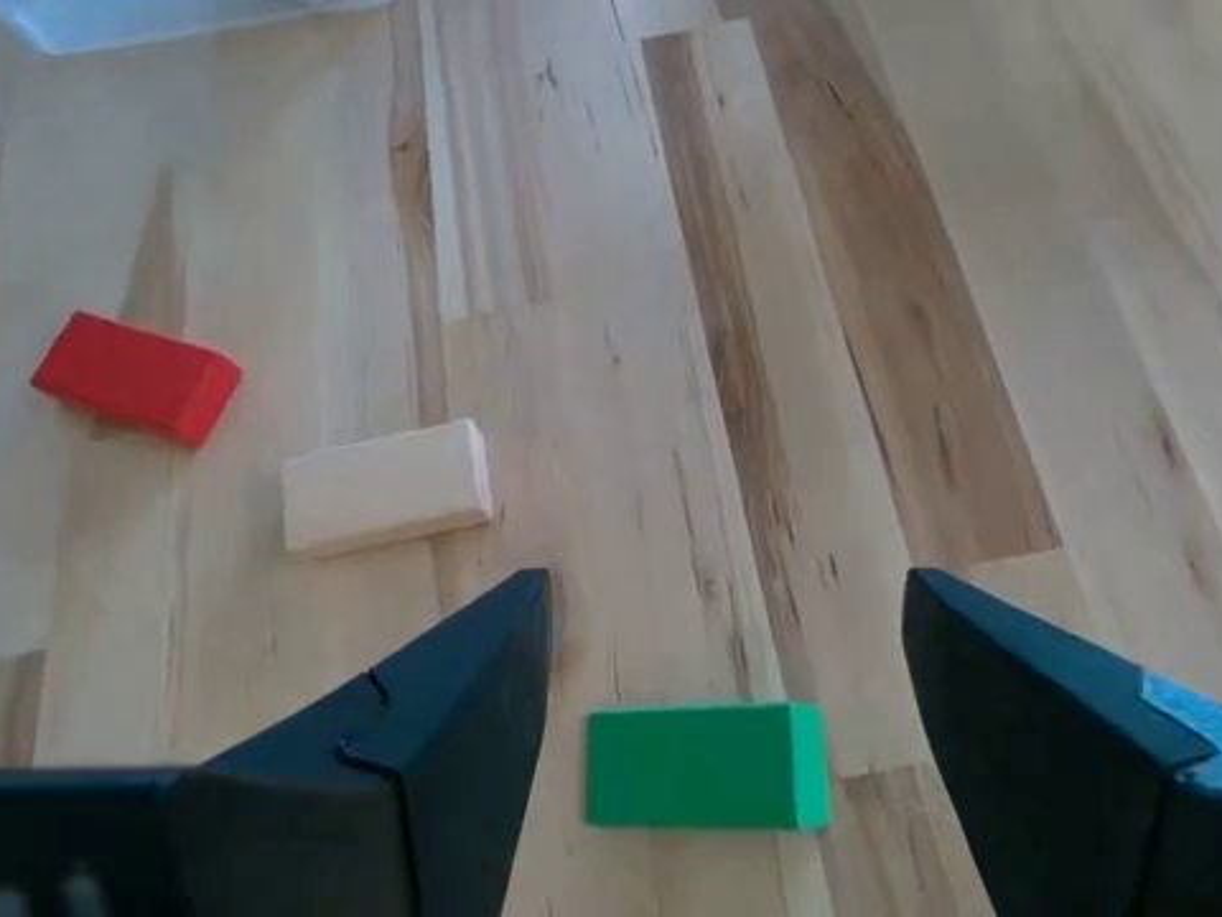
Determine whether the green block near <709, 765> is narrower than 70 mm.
yes
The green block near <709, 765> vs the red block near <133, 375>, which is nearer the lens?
green block
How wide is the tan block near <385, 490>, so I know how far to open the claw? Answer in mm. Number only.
33
